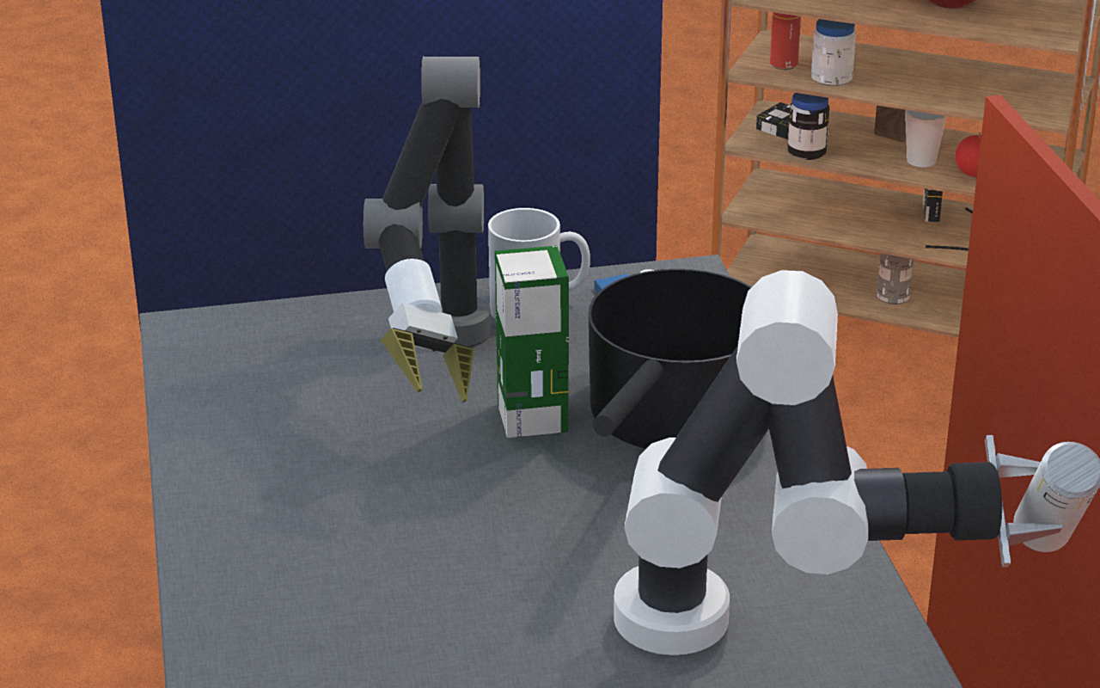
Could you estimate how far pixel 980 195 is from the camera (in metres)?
2.64

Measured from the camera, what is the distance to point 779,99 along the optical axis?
4.93 m

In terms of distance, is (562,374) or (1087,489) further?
(562,374)

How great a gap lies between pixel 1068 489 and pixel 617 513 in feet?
1.69

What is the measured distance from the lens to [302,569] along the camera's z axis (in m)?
2.06

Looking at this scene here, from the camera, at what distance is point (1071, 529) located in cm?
186.6

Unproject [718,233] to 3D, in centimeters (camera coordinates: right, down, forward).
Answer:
(32.5, -21.4, 407.3)

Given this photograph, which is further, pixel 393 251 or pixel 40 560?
pixel 40 560

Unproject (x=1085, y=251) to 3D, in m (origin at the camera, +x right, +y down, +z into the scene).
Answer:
(0.599, -0.103, 2.351)

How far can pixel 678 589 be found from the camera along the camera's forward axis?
1.94 meters

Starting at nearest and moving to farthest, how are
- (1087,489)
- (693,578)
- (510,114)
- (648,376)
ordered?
(1087,489), (693,578), (648,376), (510,114)

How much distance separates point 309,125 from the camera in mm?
2795

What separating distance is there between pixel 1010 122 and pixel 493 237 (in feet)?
2.10

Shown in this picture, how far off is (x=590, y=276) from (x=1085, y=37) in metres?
1.43

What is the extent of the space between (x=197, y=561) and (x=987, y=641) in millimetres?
1177

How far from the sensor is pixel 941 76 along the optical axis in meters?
3.92

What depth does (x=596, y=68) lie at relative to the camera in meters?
2.84
